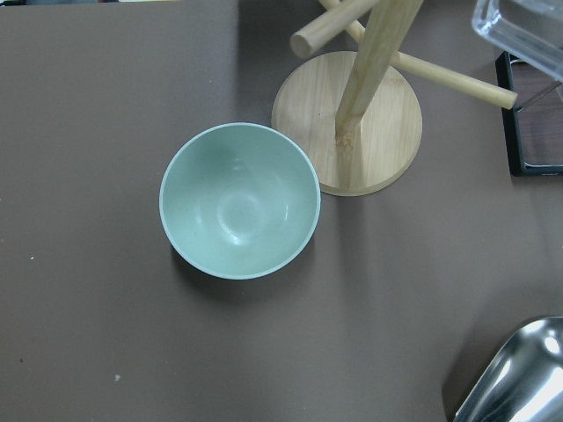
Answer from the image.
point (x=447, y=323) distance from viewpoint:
37.9 cm
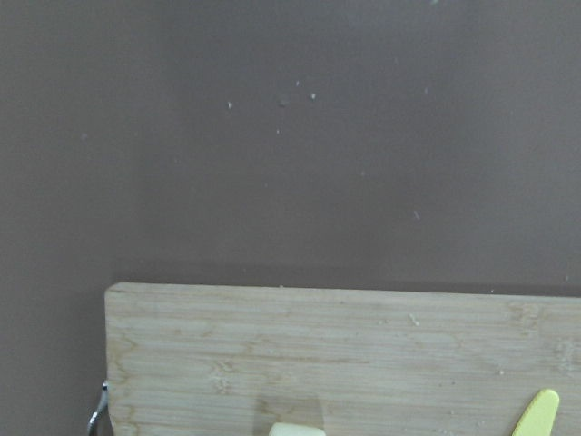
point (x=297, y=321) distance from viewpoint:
24.7 cm
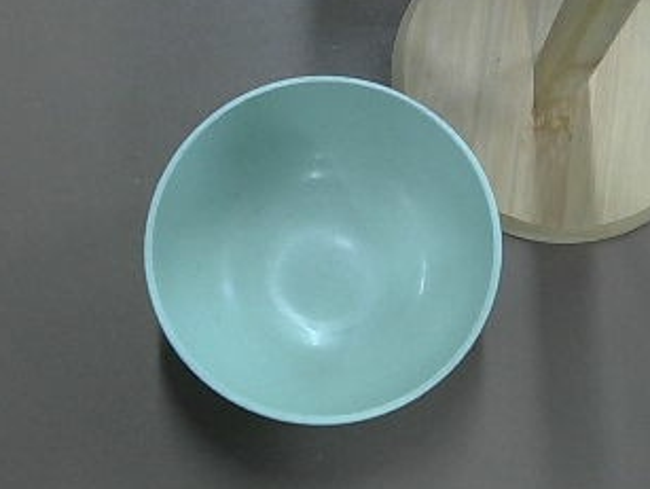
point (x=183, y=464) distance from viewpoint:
41.1 cm
